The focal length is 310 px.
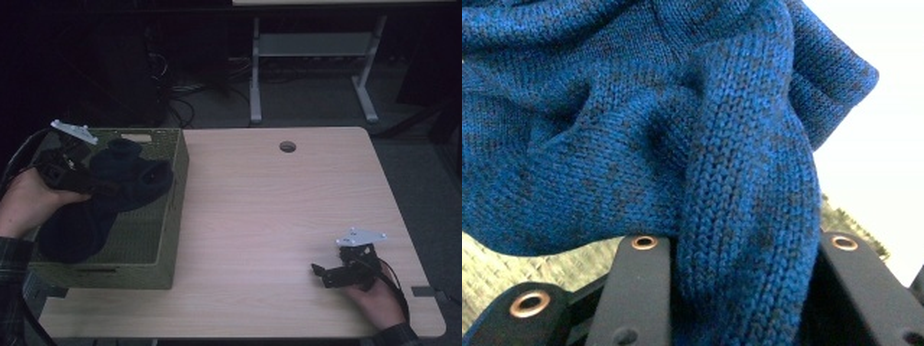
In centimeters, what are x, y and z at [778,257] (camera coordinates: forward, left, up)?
(6.7, -1.8, -1.8)

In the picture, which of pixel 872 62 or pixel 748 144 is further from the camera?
pixel 872 62

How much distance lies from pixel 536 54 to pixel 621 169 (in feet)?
0.175

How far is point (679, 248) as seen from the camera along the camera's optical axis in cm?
7.5

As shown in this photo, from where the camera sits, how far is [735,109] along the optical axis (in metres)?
0.074

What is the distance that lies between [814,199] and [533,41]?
0.096 metres

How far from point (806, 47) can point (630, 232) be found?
74 millimetres

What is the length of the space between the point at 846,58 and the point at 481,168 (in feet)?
0.370

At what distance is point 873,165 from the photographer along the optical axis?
348mm

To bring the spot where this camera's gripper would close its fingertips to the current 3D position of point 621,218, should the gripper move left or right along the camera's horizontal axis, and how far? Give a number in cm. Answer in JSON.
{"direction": "left", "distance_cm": 3.0}

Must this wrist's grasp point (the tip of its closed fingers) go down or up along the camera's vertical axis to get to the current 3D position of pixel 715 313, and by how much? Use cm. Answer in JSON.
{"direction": "down", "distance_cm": 2.4}

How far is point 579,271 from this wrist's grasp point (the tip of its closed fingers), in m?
0.227

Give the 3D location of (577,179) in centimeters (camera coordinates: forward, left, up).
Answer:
(8.4, 3.1, -0.2)

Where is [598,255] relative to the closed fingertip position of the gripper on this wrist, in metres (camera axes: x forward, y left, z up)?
(0.181, 0.100, -0.070)

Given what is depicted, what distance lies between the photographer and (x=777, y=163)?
3.02 inches

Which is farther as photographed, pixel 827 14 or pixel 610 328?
pixel 827 14

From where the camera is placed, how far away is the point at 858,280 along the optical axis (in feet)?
0.201

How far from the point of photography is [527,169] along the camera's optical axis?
89 mm

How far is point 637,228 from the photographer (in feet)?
0.271

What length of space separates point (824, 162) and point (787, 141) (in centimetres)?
29.2

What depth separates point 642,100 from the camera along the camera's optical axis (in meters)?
0.088

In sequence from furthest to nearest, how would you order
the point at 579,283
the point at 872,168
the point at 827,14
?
the point at 827,14, the point at 872,168, the point at 579,283

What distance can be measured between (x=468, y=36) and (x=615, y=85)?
49mm

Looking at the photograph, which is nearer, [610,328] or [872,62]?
[610,328]

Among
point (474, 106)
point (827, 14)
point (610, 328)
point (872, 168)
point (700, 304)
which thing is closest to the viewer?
point (610, 328)

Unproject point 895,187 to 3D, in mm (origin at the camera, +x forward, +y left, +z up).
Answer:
(344, -226, -17)

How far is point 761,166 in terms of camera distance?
74mm
